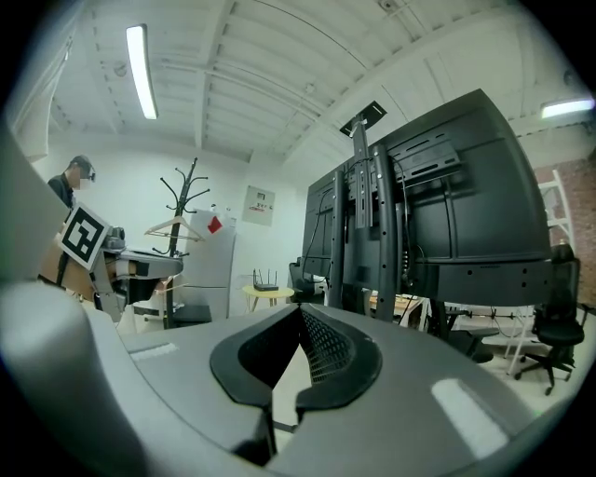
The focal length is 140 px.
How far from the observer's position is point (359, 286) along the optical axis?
0.496 m

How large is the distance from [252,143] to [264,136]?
0.906 ft

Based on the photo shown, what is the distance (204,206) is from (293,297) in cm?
192.2

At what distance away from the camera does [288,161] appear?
2.309 metres

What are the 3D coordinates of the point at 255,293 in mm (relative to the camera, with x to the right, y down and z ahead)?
(-455, 582, 1368)

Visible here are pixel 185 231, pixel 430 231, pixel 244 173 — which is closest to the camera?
pixel 430 231

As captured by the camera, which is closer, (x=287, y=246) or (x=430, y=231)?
(x=430, y=231)

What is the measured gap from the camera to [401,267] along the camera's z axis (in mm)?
379

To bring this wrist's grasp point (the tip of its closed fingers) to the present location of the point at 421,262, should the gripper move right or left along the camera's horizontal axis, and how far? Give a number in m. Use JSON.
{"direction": "right", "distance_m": 0.373}

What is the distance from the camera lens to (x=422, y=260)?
1.112ft

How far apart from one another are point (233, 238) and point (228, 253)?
0.184 m

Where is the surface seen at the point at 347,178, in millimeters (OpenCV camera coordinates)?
(215, -261, 580)

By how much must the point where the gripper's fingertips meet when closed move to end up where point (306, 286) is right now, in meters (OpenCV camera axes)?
(0.137, 0.817, 2.282)

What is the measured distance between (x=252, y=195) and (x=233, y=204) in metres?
0.336

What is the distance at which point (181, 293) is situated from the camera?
3.756 feet

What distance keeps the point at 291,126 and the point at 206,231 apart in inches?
71.89

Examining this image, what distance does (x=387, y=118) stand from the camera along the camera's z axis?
1.335 meters

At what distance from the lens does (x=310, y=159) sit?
8.075 ft

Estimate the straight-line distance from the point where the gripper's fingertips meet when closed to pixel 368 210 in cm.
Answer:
45.7

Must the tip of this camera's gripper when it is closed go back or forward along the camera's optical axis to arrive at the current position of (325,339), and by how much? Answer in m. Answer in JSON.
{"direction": "back", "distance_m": 0.031}

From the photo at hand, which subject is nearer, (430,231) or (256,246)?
(430,231)

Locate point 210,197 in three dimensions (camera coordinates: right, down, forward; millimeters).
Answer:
(-1324, -599, 1859)

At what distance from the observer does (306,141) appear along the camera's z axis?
180.0 centimetres

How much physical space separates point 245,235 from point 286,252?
731 millimetres

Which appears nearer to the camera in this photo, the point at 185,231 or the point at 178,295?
the point at 178,295

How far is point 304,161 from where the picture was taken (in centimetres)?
252.7

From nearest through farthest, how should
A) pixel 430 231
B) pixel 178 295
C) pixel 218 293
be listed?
pixel 430 231 → pixel 178 295 → pixel 218 293
